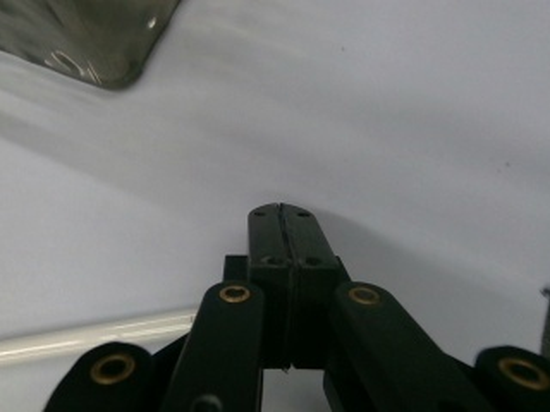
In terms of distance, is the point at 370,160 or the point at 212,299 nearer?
the point at 212,299

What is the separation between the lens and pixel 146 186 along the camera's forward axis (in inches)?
4.73

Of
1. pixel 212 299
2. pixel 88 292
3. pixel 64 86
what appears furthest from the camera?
pixel 64 86

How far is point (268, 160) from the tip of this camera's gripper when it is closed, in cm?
2.7

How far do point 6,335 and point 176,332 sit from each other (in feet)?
0.17

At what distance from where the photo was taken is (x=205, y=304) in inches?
2.52

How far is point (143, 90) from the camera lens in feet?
0.43

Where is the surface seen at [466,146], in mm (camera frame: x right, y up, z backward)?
(65, 20, -134)

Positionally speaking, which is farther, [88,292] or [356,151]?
[356,151]

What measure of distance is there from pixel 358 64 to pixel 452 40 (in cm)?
3.7

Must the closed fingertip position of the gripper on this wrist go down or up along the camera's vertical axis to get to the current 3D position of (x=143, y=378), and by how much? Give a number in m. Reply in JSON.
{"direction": "down", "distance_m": 0.018}

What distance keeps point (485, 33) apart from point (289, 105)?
80 millimetres

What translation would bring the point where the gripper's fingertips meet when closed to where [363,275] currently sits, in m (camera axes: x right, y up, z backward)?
(0.029, -0.015, -0.007)

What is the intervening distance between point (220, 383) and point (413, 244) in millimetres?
92

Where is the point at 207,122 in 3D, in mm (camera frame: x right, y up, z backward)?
(-24, 29, -130)

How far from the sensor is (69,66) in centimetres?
12.2

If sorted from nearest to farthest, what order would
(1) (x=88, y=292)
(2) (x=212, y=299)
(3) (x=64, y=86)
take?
1. (2) (x=212, y=299)
2. (1) (x=88, y=292)
3. (3) (x=64, y=86)

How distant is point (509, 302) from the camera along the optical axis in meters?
0.12

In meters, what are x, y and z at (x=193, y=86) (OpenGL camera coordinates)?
(-0.030, 0.044, -0.134)

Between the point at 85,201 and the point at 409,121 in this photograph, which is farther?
the point at 409,121

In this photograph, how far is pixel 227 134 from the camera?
130 millimetres

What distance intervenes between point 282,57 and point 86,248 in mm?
96

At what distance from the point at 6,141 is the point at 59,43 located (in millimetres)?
39

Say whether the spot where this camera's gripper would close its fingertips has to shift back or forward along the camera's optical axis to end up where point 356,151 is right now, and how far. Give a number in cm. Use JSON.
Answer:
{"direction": "forward", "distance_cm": 1.9}

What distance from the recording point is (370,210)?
126 millimetres

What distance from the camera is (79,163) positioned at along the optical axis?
0.12 m

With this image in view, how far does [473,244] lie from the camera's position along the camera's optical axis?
0.409 feet
